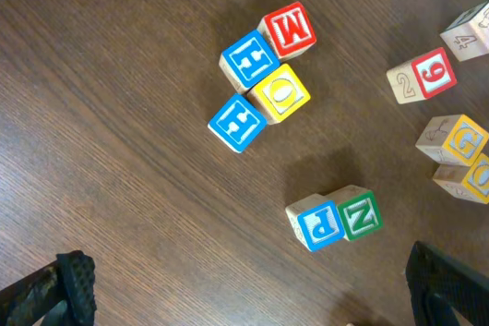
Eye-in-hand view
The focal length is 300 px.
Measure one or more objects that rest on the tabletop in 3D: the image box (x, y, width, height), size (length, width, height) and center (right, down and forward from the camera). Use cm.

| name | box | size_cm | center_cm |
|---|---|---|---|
| wooden letter block | [286, 194, 59, 58] | [3.4, 3.4, 3.0] | [5.1, 4.4, 23.2] |
| wooden letter block | [327, 186, 56, 55] | [3.5, 2.9, 3.1] | [8.2, 3.6, 23.6] |
| wooden letter block | [387, 48, 70, 56] | [3.4, 3.1, 3.1] | [13.7, -6.7, 23.8] |

